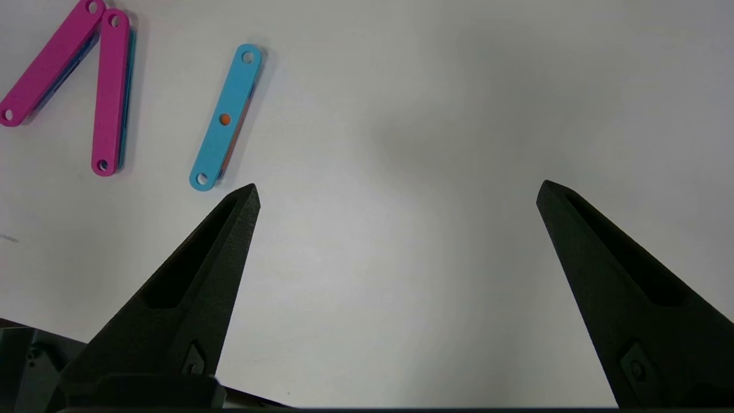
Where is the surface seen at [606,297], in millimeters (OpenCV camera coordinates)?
(58, 21, 91)

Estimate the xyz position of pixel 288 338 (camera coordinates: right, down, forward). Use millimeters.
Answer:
(-70, 108, 318)

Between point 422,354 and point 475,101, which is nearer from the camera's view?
point 475,101

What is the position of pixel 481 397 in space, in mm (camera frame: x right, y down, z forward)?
(94, 157, 313)

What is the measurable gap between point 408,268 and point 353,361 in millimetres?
93

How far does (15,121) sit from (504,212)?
0.398 meters

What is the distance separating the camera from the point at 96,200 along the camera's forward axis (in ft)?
1.030

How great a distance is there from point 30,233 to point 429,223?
1.124 feet

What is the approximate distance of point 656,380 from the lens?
7.5cm

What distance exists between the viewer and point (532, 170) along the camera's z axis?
292 mm

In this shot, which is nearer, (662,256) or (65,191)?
(662,256)

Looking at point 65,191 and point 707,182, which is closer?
point 707,182

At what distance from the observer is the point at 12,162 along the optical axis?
1.029 feet

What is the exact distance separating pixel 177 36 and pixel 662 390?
35.3 cm

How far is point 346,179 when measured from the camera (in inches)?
11.82

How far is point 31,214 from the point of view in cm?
31.8

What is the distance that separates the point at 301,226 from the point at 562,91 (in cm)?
23.0

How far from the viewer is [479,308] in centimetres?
30.5

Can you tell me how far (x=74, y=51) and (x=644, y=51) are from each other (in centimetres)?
43.8

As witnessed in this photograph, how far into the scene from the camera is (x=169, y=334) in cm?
7.0

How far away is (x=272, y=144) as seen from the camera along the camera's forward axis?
30.1 centimetres
